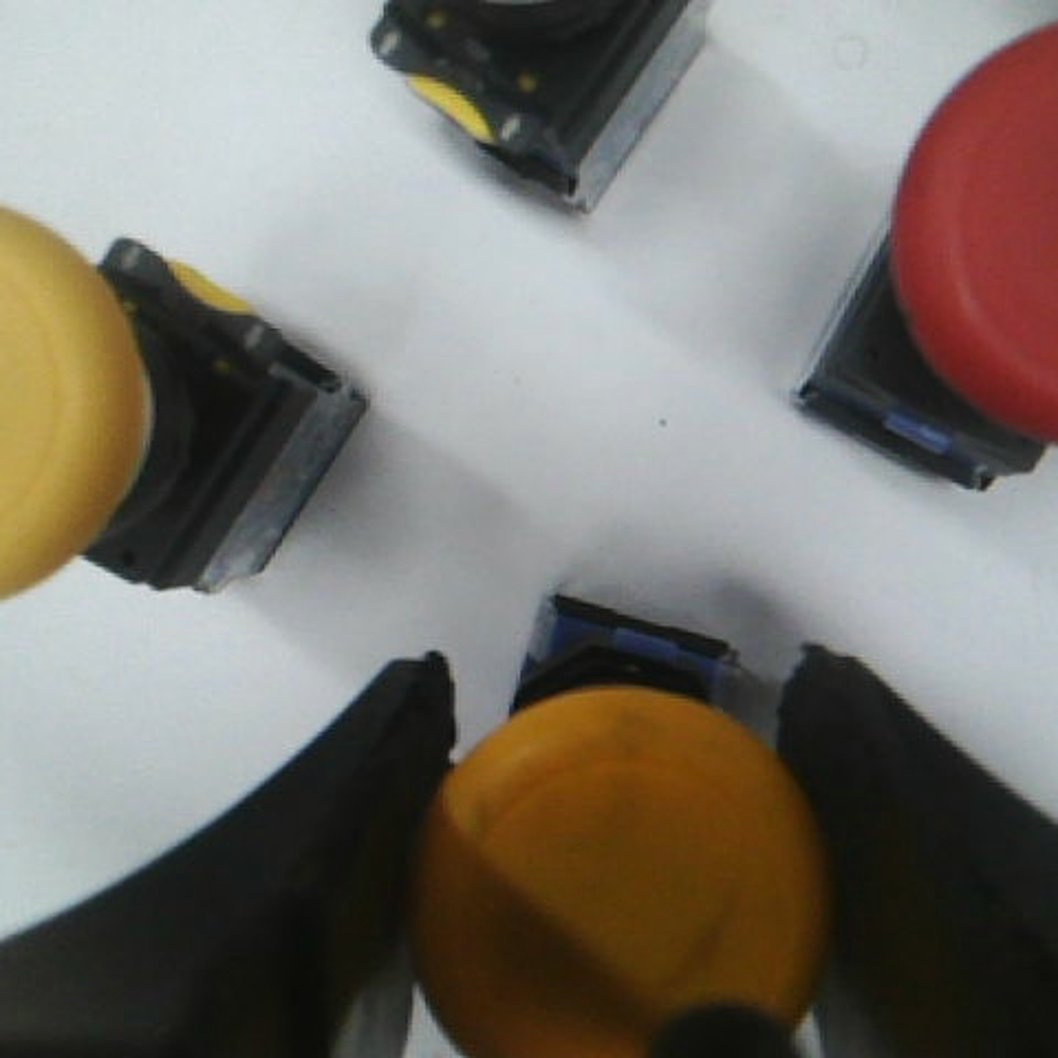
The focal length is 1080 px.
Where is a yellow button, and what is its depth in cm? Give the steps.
Position in the image: (27, 364)
Edges: (30, 221), (30, 585)
Apparent size = 585 − 221 = 364 px
Physical size ≈ 3.3 cm
Distance = focal length × physical size / apparent size = 1080 × 3.3 / 364 = 9.8 cm
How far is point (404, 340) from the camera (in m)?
0.173
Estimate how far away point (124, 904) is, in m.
0.072
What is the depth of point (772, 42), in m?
0.170
